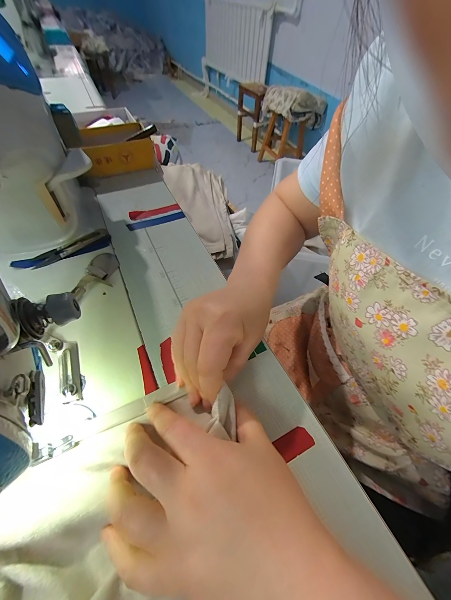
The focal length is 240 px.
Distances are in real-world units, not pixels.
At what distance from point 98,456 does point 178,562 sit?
99 mm

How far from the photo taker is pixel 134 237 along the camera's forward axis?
1.139 feet

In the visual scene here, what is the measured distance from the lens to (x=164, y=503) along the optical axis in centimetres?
14.3

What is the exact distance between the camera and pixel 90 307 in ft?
0.919

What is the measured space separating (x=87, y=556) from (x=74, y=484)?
4.5cm

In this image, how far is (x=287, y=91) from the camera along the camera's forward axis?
5.349 feet

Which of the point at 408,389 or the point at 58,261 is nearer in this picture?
the point at 408,389

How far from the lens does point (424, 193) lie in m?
0.183

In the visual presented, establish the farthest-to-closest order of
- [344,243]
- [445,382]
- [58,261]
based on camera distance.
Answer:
[58,261], [344,243], [445,382]

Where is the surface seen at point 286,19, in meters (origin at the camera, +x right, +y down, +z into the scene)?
(0.419, -1.924, 1.632)

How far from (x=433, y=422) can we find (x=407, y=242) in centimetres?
14.8

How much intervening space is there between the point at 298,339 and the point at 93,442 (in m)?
0.335

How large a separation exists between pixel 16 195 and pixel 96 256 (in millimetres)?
99

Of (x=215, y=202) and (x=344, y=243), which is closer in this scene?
(x=344, y=243)

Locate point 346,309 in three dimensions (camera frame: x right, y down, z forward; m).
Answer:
(0.128, 0.010, 0.251)

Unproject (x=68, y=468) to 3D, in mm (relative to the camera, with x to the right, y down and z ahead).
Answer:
(-123, 133, 187)

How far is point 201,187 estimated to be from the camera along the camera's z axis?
0.771 m

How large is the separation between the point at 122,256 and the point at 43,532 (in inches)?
10.80

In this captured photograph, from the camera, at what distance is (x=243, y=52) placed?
6.628 ft

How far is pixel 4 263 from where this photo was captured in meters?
0.300

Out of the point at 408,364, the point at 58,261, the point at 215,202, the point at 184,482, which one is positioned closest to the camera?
the point at 184,482

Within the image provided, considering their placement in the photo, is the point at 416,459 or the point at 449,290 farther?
the point at 416,459

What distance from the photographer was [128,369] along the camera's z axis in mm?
242
